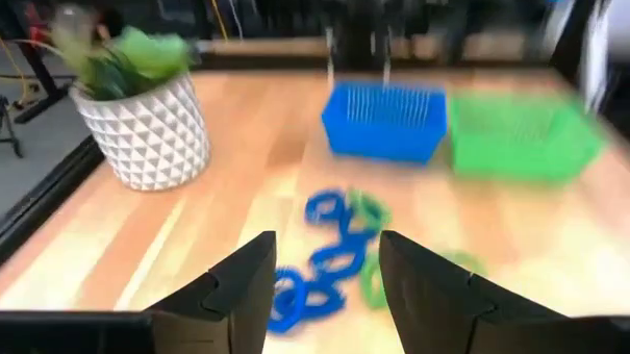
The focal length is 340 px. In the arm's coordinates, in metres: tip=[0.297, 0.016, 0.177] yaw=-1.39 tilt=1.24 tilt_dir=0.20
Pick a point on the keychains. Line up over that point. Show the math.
Keychains: pixel (333, 259)
Going straight down, the gripper lands: below the picture
Gap right in the picture ≈ 0.011 m
Gap up in the picture ≈ 0.138 m
Picture right, in the arm's axes = (cos(yaw), sin(yaw)) = (cos(-1.39), sin(-1.39)) = (0.180, -0.984)
Picture up, in the arm's axes = (-sin(yaw), cos(yaw)) = (0.984, 0.180)
Move = gap right × picture right + gap up × picture up = 0.011 × (0.180, -0.984) + 0.138 × (0.984, 0.180) = (0.138, 0.014) m
Goal = tip + move = (0.297, 0.016) + (0.138, 0.014) = (0.435, 0.030) m
Length of the move = √(0.138² + 0.014²) = 0.139 m
Lined up to begin with (within 0.02 m)? 0.139 ≥ 0.02, so no
